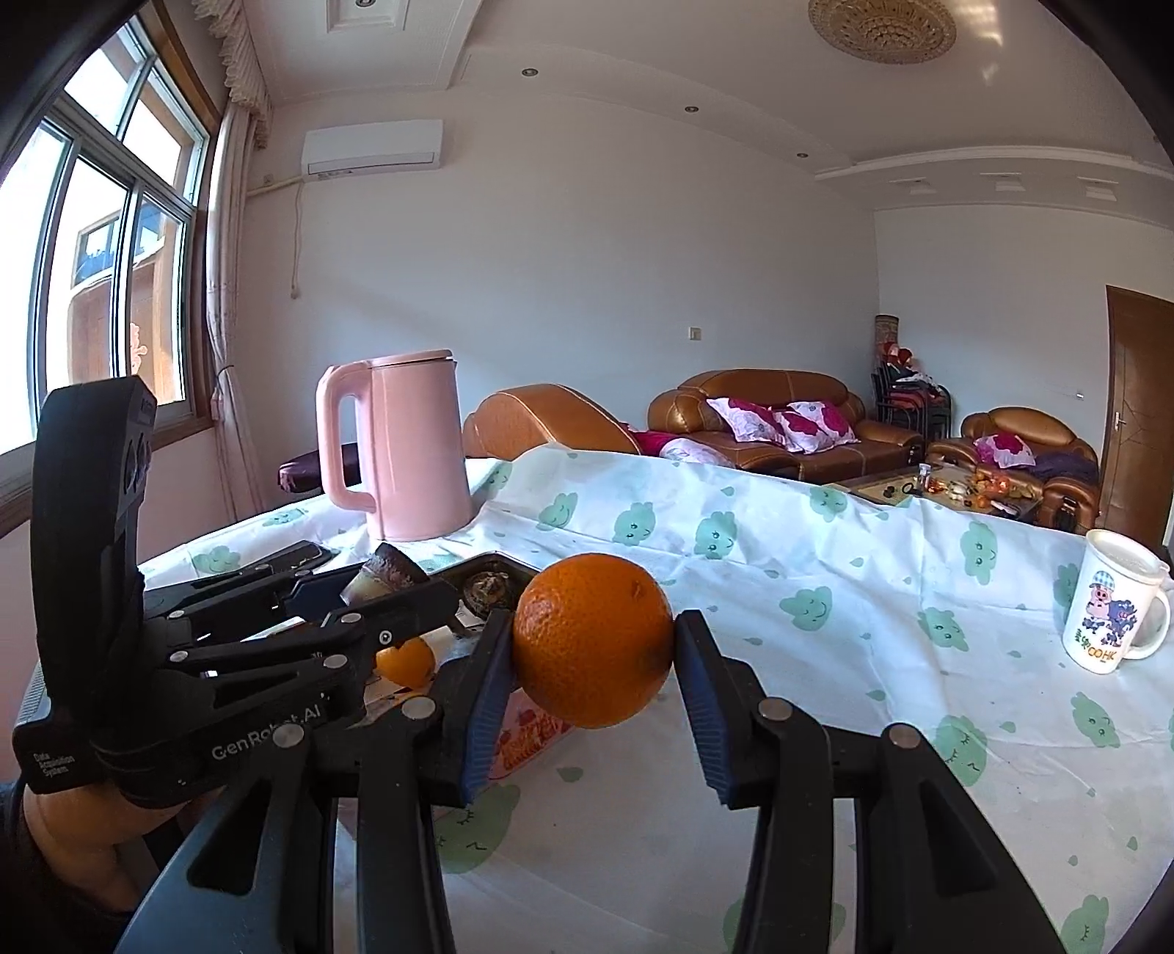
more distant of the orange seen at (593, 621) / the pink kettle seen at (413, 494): the pink kettle
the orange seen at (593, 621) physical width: 40 millimetres
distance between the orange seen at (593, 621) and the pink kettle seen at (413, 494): 437 millimetres
